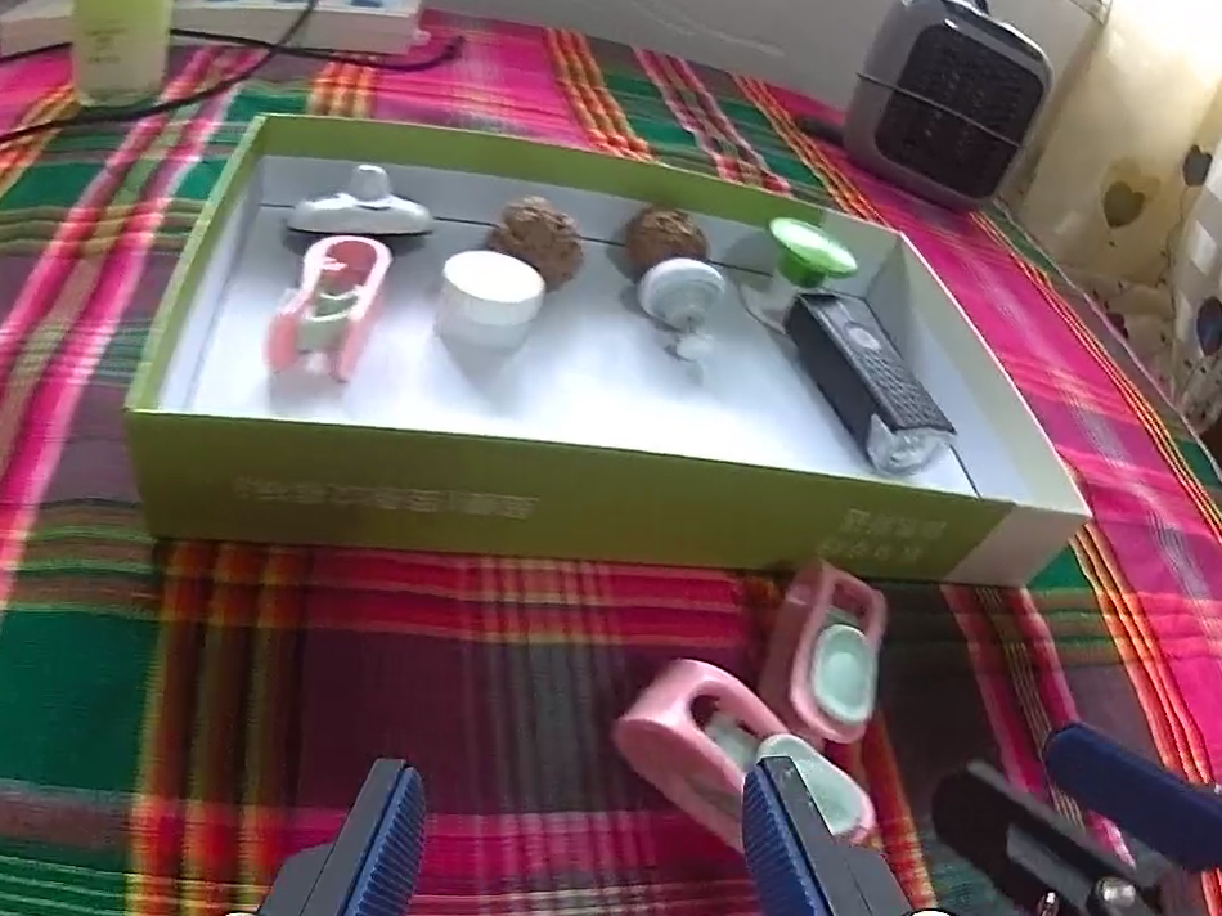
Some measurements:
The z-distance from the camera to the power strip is 12.6 in.
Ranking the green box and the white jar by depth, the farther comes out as the white jar.
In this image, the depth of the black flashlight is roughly 8.6 in.
